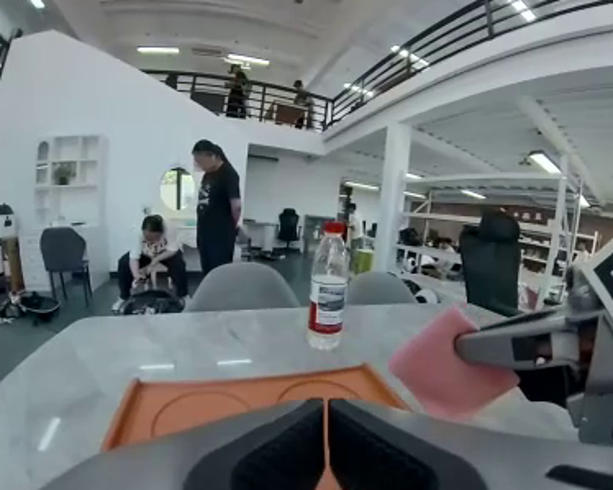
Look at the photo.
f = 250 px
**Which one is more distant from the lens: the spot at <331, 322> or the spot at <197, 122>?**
The spot at <197, 122> is more distant.

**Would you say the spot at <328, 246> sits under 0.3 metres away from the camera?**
No.

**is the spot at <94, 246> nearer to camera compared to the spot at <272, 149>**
Yes.

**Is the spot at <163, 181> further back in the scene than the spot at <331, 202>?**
No.

